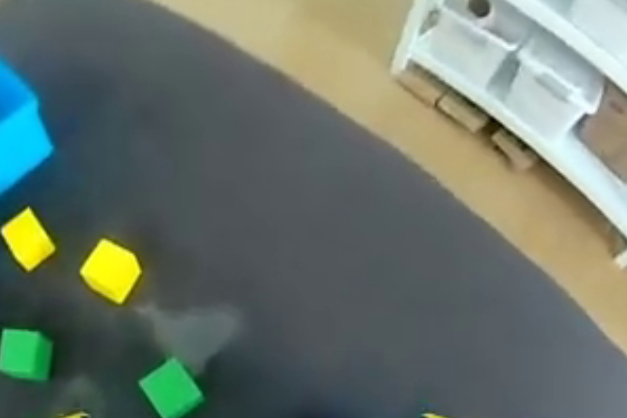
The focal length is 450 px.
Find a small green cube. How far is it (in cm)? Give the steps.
Position in the image: (169, 387)
Opposite edges: (156, 367), (186, 413)
Size in pixels = sqrt((186 - 156)^2 + (413 - 367)^2) = 55 px
Actual size: about 3.5 cm
Depth = focal length * actual size / size in pixels = 450 * 3.5 / 55 = 28.6 cm
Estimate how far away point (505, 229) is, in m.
1.259
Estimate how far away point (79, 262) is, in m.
0.333
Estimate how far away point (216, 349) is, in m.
0.311
